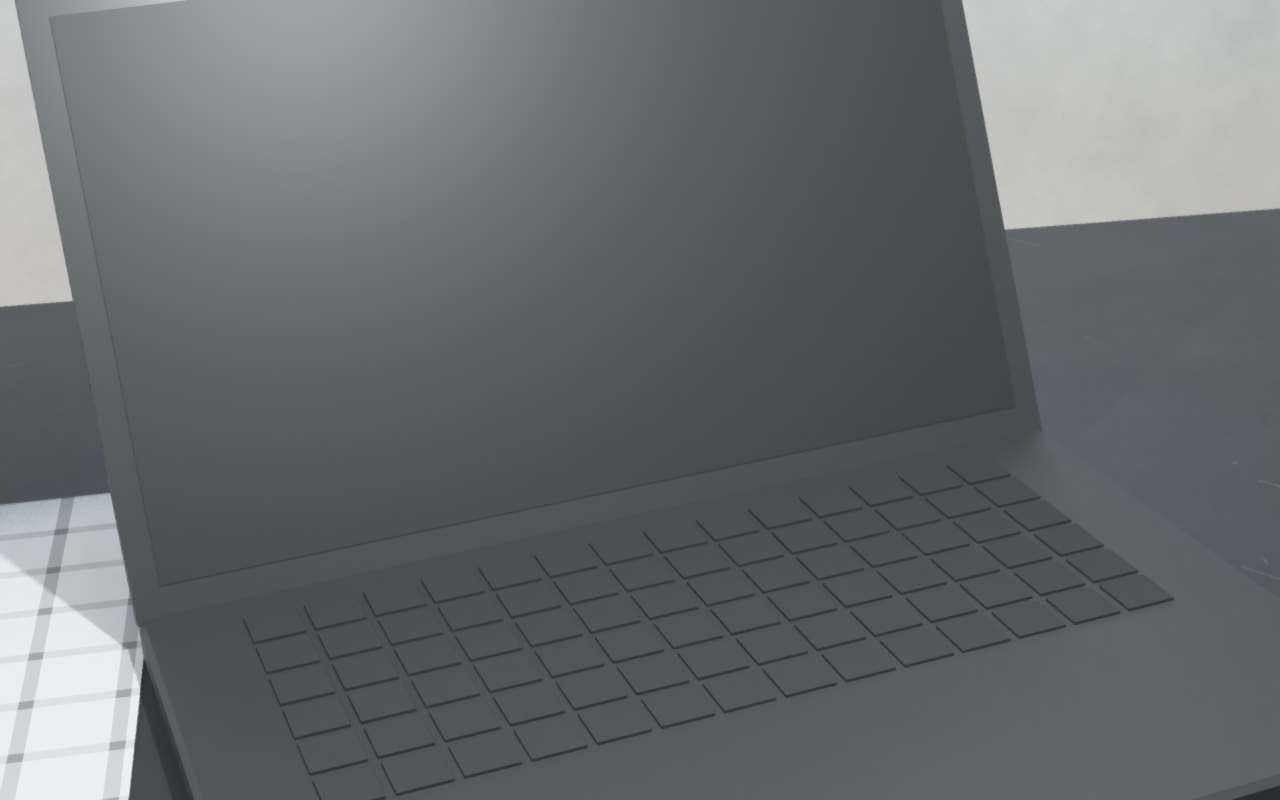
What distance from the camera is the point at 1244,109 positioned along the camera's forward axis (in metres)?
1.064

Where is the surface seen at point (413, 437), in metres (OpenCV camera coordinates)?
(-0.074, 0.012, 0.656)

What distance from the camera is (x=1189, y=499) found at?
0.701 m

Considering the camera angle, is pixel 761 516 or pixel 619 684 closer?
pixel 619 684

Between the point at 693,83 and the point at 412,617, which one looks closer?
the point at 412,617

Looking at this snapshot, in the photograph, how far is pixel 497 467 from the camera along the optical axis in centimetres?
66.5

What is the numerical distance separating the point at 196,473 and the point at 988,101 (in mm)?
552

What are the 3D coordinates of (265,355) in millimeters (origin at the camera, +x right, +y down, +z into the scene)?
(-119, -14, 642)

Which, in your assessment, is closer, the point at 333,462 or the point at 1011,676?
the point at 1011,676

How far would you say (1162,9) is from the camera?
3.403ft

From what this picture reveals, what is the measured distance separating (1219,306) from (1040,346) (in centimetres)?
9.1

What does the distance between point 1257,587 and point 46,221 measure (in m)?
0.647

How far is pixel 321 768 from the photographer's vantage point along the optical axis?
1.794ft

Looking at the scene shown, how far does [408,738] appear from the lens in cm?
55.9

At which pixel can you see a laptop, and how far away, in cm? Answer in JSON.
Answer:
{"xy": [606, 415], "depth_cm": 67.7}

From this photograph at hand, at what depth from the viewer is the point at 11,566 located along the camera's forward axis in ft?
2.260

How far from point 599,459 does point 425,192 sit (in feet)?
0.347

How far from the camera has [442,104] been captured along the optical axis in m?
0.664
